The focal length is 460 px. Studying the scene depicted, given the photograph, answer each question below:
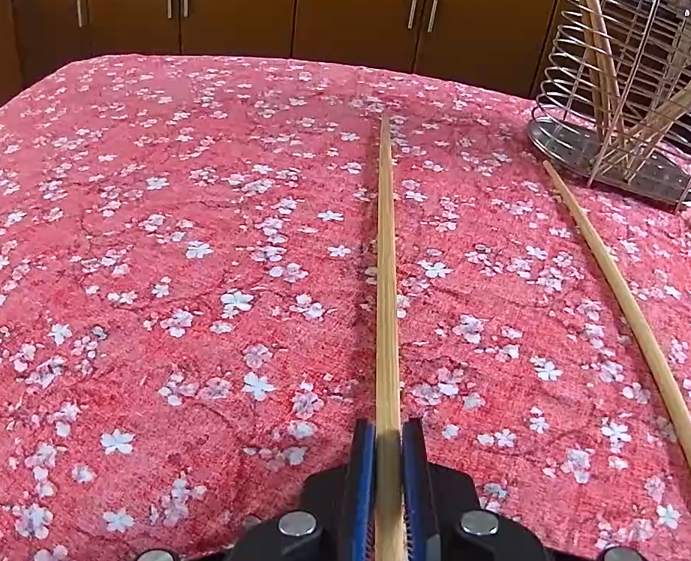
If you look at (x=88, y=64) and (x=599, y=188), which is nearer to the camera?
(x=599, y=188)

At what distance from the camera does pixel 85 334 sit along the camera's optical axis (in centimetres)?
14.7

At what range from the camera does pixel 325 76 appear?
0.353 metres

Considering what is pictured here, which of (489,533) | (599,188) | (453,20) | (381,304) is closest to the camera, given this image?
(489,533)

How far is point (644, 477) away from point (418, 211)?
152 millimetres

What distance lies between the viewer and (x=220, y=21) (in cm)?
125.1

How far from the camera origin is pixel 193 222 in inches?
7.73

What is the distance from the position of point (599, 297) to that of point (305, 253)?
0.129 meters

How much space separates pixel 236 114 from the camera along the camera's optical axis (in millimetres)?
286

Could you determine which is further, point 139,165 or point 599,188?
point 599,188

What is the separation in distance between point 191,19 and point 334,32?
461mm

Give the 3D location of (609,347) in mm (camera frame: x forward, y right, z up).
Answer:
(162, 105, -26)

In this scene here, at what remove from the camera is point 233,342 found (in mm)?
150

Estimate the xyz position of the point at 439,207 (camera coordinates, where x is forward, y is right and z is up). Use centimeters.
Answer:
(22.1, 4.5, 3.6)

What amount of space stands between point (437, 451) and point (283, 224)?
0.117 meters

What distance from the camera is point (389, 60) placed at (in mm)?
1298

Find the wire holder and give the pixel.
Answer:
(643, 79)

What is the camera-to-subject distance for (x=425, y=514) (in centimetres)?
7.1
